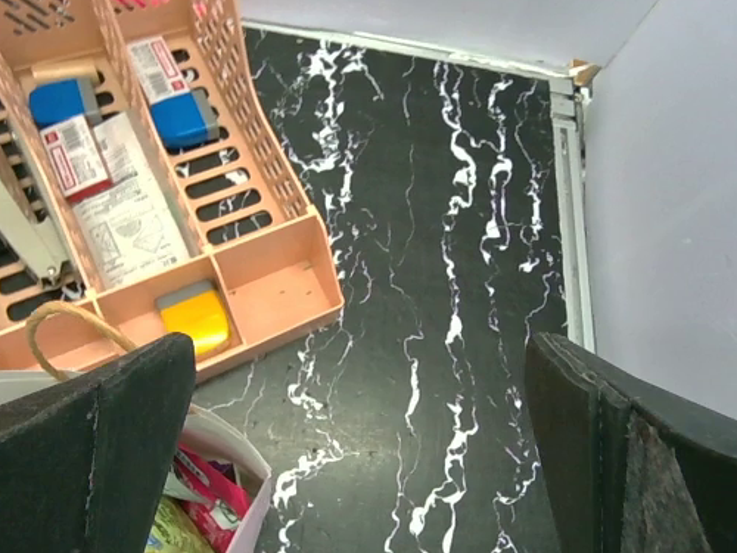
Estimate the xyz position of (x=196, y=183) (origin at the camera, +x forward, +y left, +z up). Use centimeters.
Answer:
(51.8, 15.1, 8.2)

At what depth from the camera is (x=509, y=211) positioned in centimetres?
56.7

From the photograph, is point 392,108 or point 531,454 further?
point 392,108

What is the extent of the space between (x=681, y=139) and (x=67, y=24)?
52.9 cm

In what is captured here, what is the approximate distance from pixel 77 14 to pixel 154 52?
0.225 feet

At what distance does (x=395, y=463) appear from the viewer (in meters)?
0.46

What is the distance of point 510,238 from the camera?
0.56 meters

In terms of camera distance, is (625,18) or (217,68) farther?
(625,18)

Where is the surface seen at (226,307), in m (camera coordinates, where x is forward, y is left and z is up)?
(0.435, 0.105, -0.023)

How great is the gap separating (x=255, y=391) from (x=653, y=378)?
0.33 m

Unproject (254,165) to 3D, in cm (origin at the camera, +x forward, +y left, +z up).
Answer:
(53.1, 10.3, 10.0)

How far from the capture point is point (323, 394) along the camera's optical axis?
474 mm

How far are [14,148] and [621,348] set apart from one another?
561 mm

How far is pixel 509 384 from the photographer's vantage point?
0.50 meters

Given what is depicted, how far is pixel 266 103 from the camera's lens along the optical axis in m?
0.56

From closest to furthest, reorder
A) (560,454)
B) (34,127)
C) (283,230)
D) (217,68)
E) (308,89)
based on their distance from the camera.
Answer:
1. (560,454)
2. (283,230)
3. (34,127)
4. (217,68)
5. (308,89)

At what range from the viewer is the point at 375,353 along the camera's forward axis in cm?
49.3

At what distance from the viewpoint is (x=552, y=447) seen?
0.416 feet

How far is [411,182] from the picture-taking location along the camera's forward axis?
0.56 meters

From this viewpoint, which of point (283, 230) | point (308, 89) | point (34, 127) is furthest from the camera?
point (308, 89)

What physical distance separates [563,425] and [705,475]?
1.99 inches

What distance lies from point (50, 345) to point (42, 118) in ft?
0.65

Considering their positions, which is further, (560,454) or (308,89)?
(308,89)
